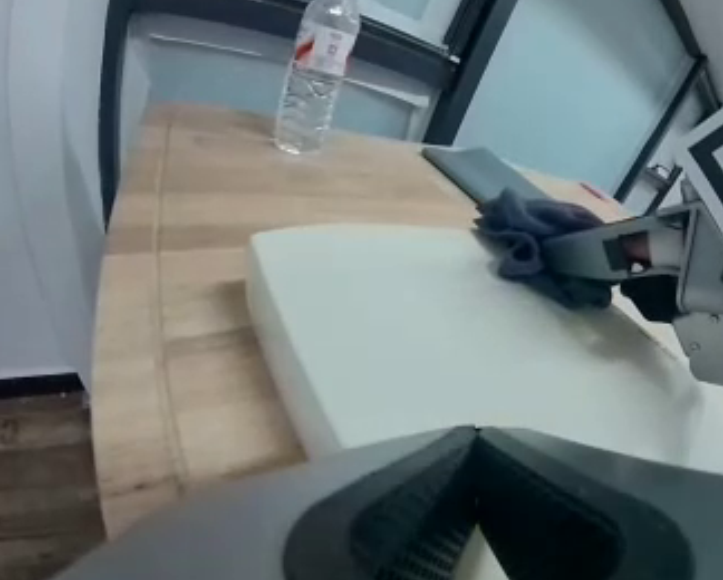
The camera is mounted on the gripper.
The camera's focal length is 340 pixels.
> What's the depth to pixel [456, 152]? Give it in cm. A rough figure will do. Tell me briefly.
I'd estimate 60 cm.
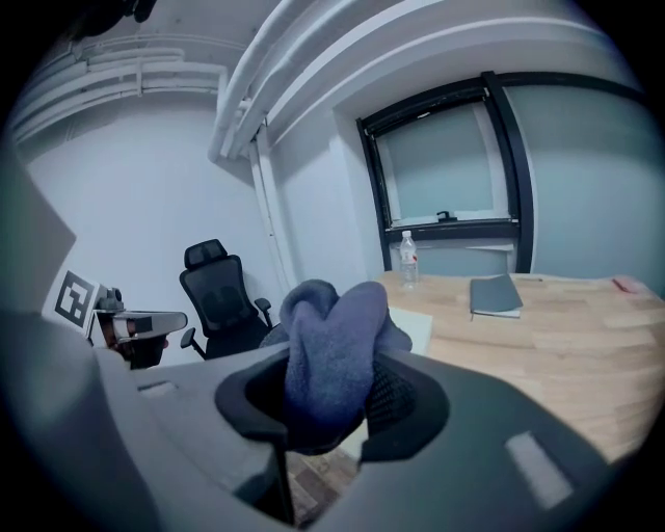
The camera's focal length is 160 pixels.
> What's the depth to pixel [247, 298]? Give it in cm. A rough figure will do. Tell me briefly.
I'd estimate 124 cm.
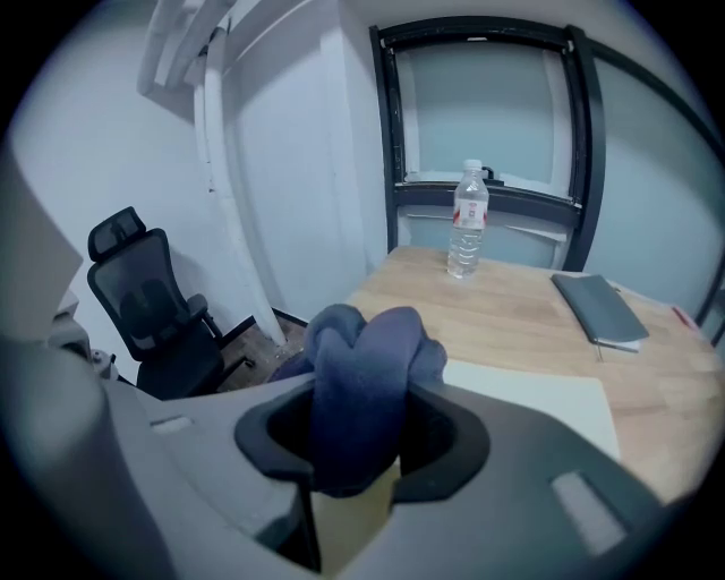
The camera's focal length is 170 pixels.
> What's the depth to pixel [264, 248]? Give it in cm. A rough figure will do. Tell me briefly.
I'd estimate 105 cm.
